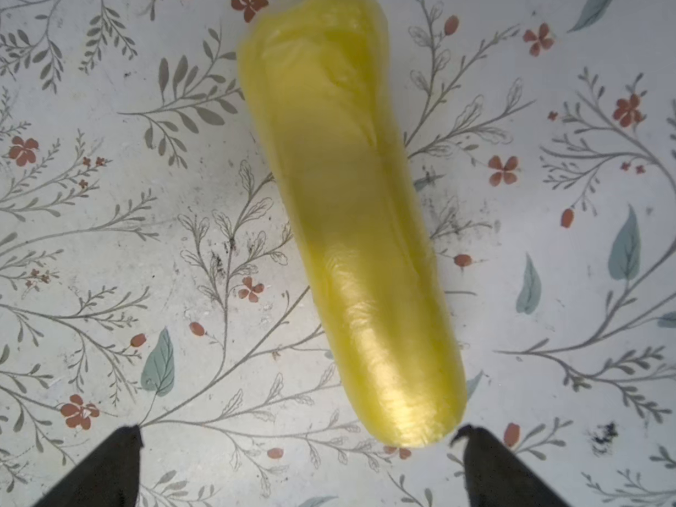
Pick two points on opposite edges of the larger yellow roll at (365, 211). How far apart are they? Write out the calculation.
True size: about 4.7 cm
Edge pixels: (292, 228), (417, 200)
Size in pixels = sqrt((417 - 292)^2 + (228 - 200)^2) = 128 px
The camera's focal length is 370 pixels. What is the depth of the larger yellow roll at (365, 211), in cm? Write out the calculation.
Distance = focal length * true size / size in pixels = 370 * 4.7 / 128 = 13.6 cm
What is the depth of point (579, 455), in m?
0.183
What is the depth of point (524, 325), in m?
0.178
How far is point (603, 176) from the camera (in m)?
0.170
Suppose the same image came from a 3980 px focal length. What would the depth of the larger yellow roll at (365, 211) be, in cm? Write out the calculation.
Distance = focal length * true size / size in pixels = 3980 * 4.7 / 128 = 146.1 cm
